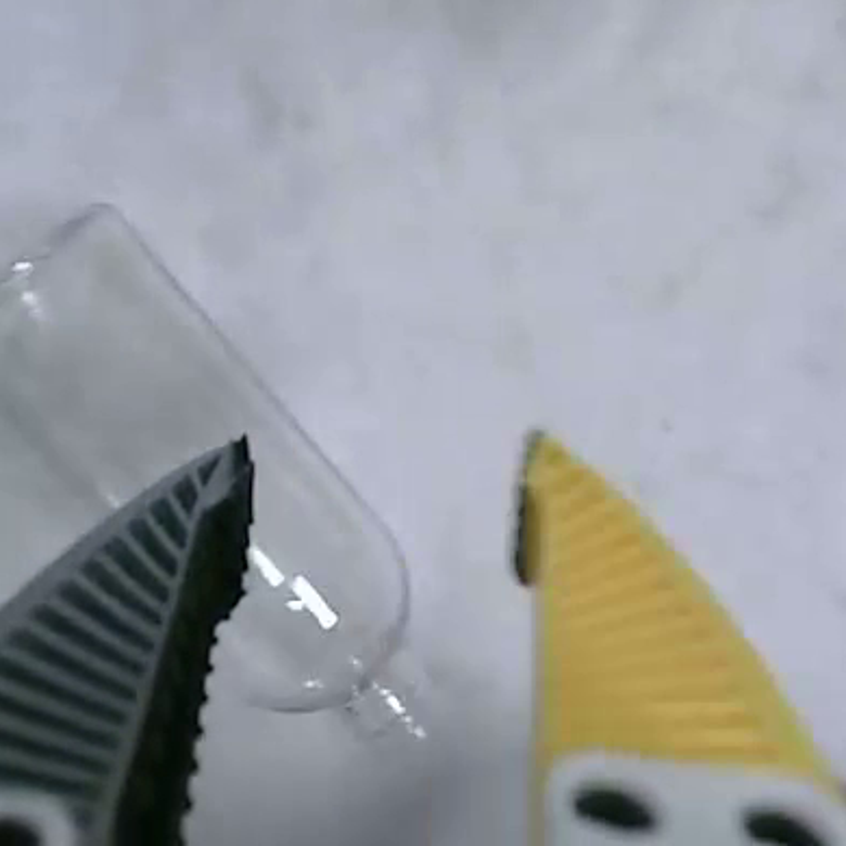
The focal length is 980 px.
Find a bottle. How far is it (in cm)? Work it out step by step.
Position in the image: (98, 359)
Endpoints: (13, 262), (421, 738)
Size in the image = sqrt((421 - 13)**2 + (738 - 262)**2) = 627 px
True size ~ 13.0 cm
Distance = focal length * true size / size in the image = 980 * 13.0 / 627 = 20.3 cm
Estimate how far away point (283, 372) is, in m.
0.194
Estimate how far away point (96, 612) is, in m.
0.097
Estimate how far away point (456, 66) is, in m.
0.174
